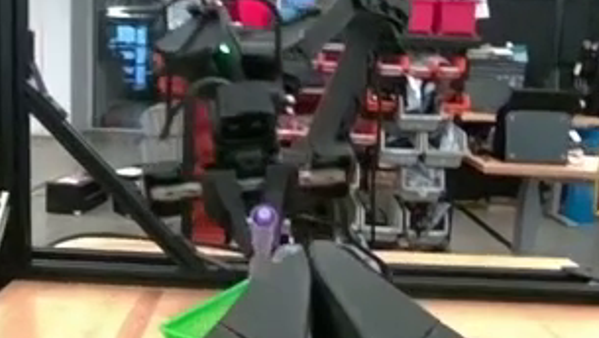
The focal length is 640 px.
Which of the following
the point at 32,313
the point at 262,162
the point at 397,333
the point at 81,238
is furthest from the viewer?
the point at 81,238

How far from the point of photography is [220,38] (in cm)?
56.6

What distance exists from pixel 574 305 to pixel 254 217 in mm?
446

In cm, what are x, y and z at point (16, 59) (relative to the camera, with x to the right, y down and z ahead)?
(-31.7, -12.2, 67.8)

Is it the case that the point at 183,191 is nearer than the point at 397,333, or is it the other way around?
the point at 397,333

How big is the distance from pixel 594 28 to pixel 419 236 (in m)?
2.463

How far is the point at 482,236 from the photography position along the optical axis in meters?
3.449

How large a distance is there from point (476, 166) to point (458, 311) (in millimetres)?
1520

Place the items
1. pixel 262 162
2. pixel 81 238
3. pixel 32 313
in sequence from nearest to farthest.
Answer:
pixel 262 162 < pixel 32 313 < pixel 81 238

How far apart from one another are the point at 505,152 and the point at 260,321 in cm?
229.6

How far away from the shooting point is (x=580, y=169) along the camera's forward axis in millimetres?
2208

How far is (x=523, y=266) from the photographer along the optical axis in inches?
33.08

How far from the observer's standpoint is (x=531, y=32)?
155.53 inches

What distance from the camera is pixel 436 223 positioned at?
88.84 inches

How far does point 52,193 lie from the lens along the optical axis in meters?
3.484

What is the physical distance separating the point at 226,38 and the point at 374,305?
1.683ft

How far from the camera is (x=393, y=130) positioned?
2.189 meters

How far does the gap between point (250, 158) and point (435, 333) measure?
0.485 m

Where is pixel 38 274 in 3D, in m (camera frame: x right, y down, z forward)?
(-0.309, 0.124, 0.723)

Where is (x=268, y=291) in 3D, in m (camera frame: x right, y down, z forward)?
(-0.004, 0.016, 0.083)

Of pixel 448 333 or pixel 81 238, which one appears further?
pixel 81 238

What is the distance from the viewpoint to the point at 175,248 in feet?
2.410
